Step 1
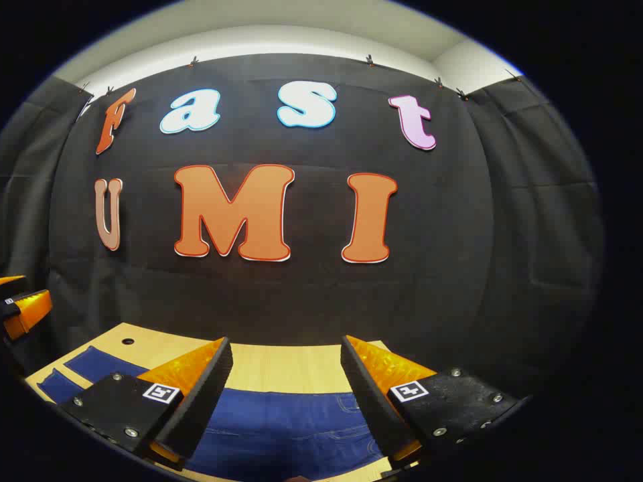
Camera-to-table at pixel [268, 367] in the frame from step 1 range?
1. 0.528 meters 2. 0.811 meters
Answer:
1. 0.528 meters
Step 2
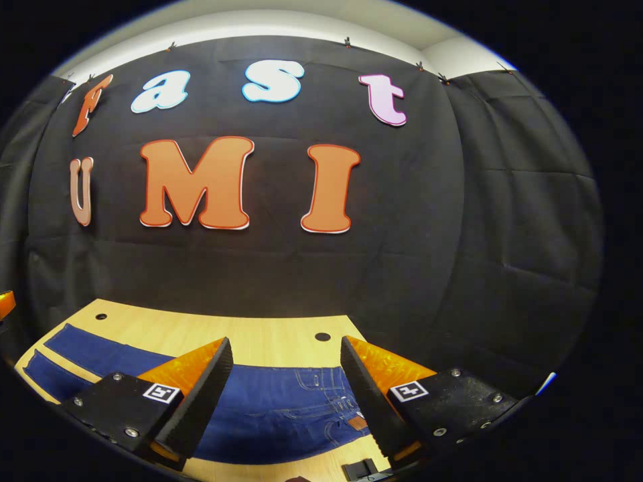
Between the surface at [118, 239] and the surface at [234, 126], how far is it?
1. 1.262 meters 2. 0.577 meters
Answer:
2. 0.577 meters
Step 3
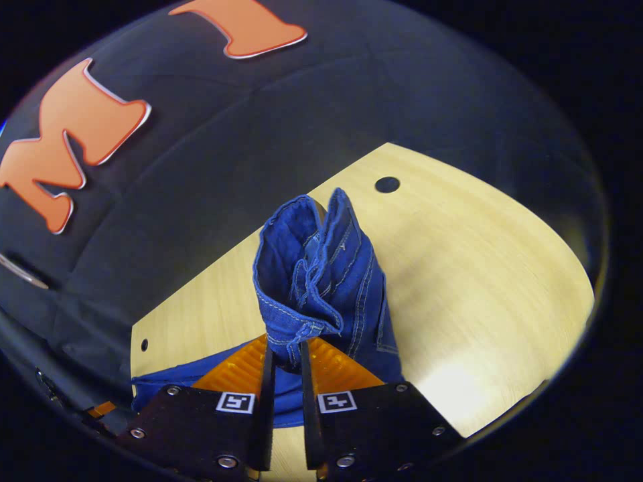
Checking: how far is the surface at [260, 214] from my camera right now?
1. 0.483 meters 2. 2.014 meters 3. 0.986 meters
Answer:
1. 0.483 meters
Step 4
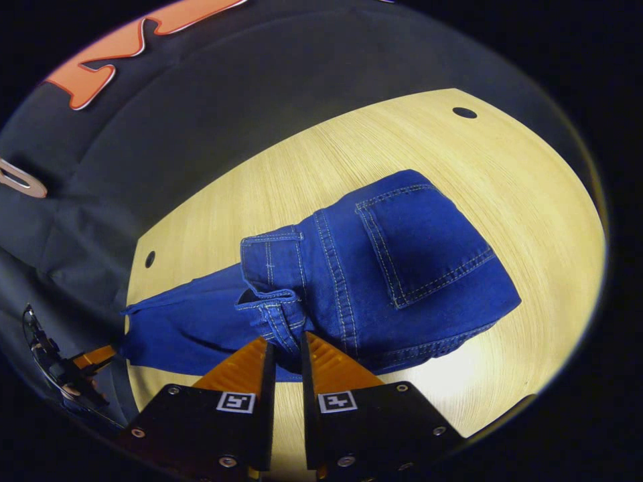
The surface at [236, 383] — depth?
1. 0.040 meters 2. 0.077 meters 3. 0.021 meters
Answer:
2. 0.077 meters
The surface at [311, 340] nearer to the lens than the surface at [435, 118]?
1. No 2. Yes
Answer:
2. Yes
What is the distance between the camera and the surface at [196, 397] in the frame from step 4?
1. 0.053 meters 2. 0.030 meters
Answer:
1. 0.053 meters
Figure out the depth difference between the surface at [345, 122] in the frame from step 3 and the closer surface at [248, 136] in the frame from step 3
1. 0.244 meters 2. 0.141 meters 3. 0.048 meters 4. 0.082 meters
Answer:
4. 0.082 meters
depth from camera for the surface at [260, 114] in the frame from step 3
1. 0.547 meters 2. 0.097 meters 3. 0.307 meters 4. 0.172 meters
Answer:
3. 0.307 meters
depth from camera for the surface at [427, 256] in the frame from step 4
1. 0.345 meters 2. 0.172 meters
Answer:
2. 0.172 meters
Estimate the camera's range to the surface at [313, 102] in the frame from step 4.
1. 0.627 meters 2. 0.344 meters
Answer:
2. 0.344 meters
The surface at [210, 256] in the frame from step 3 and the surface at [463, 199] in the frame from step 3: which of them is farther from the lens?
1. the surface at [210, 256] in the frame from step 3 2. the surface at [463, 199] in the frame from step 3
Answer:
1. the surface at [210, 256] in the frame from step 3
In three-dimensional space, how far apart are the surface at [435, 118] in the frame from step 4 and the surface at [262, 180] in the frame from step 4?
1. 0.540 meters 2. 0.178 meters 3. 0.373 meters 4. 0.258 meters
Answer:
3. 0.373 meters
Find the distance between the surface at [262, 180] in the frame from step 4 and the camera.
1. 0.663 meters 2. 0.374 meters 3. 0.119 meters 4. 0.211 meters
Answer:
2. 0.374 meters
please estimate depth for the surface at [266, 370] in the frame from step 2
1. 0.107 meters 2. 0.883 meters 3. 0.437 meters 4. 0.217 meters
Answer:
3. 0.437 meters
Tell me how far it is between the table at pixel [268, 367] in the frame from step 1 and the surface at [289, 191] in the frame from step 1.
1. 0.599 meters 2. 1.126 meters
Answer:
1. 0.599 meters
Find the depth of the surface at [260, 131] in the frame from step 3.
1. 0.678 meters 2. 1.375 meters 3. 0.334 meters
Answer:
3. 0.334 meters
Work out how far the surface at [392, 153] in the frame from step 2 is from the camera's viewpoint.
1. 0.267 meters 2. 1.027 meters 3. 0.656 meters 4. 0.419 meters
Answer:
3. 0.656 meters
